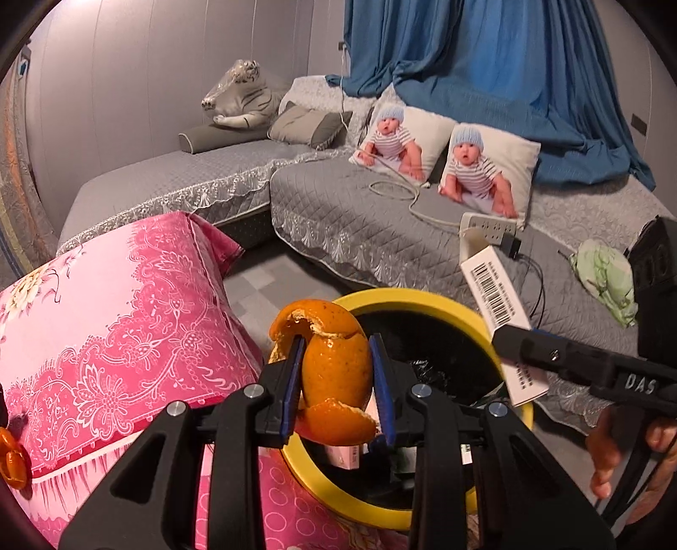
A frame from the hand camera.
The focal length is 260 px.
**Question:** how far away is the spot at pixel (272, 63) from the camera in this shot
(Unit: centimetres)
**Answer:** That's 153.0 cm.

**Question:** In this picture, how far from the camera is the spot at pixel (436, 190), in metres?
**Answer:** Looks like 1.004 m.

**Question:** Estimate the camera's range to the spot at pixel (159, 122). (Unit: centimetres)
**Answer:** Estimated at 119.3 cm.

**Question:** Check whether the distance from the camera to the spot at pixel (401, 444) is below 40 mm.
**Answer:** No

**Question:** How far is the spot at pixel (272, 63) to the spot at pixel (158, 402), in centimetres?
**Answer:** Estimated: 230.4 cm.

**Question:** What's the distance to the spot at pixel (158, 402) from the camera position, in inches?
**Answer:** 5.8 in from the camera.

